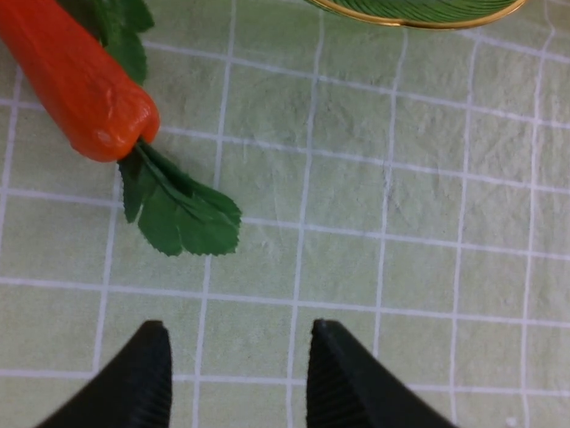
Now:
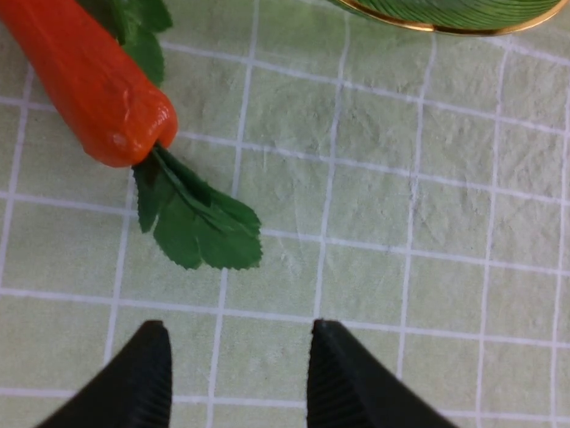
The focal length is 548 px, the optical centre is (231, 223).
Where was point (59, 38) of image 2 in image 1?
[45, 42]
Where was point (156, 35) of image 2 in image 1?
[139, 34]
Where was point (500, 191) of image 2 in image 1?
[471, 177]
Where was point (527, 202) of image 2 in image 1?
[497, 187]
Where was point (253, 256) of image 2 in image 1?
[230, 243]
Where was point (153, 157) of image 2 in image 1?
[137, 152]
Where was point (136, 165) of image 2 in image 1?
[120, 160]
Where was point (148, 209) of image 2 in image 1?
[133, 201]
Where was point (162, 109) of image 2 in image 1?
[144, 106]
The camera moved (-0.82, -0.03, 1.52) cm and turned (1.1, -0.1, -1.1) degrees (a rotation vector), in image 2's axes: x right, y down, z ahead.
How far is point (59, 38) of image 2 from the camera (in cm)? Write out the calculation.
Match in image 1: (45, 42)
Lens distortion: small
Without the rotation = (45, 42) rotated by (-1.1, 0.1, 1.1) degrees = (51, 50)
Shift in y = 50 - 38 = 12 px
Pixels from centre = 50 - 223 = -173 px
Depth = (focal length × move down - pixels from centre × move ahead) / shift = (548 × (-0.03) - (-173) × 1.52) / 12 = (-16.44 - (-262.96)) / 12 = 246.52 / 12 = 20.5 cm
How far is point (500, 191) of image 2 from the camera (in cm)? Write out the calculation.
Match in image 1: (471, 177)
Lens distortion: small
Without the rotation = (471, 177) rotated by (-1.1, 0.1, 1.1) degrees = (473, 192)
Shift in x = 473 - 500 = -27 px
Pixels from centre = 473 - 231 = 242 px
Depth = (focal length × move right - pixels from centre × move ahead) / shift = (548 × (-0.82) - 242 × 1.52) / (-27) = (-449.36 - 367.84) / (-27) = -817.2 / (-27) = 30.3 cm
